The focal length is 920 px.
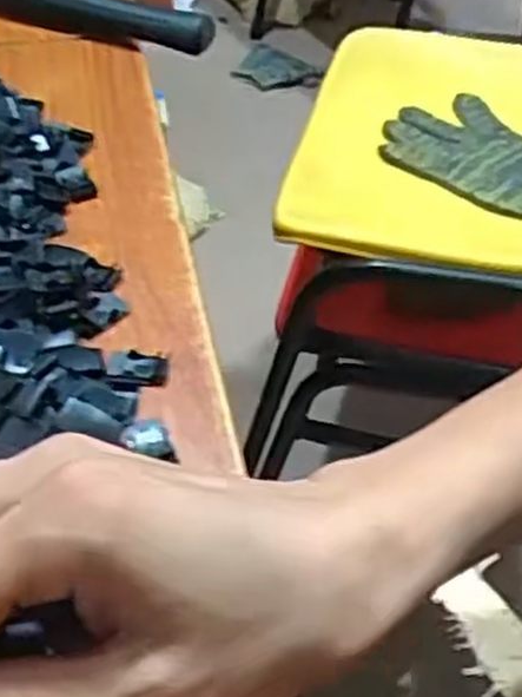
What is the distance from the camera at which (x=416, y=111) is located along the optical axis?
82.2 cm

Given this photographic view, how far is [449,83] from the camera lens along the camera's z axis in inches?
33.67

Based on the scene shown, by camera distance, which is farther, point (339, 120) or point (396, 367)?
point (339, 120)

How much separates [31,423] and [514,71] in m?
0.71

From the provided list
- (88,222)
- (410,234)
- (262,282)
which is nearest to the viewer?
(88,222)

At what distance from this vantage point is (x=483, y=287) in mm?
663

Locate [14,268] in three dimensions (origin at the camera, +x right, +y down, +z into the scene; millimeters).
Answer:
(-88, -28, 329)

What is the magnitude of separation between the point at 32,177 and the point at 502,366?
1.437 feet

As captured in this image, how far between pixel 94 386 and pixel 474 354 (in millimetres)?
465

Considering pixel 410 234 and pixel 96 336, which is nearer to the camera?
pixel 96 336

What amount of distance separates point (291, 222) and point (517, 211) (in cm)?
18.4

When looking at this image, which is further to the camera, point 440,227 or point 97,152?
point 440,227

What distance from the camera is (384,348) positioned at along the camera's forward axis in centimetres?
72.4

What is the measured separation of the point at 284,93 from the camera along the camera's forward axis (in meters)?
1.65

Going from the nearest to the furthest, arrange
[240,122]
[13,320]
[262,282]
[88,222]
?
[13,320] → [88,222] → [262,282] → [240,122]

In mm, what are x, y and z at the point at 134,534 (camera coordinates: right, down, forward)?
(-24, 36, 172)

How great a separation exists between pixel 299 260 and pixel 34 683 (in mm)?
577

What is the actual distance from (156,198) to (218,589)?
233mm

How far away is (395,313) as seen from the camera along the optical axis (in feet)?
2.30

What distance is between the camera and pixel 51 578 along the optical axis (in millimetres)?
172

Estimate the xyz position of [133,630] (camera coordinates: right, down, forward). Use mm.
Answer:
(-25, 56, 178)

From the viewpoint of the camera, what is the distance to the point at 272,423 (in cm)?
77.8

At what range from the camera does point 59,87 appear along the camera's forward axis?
43.0 centimetres
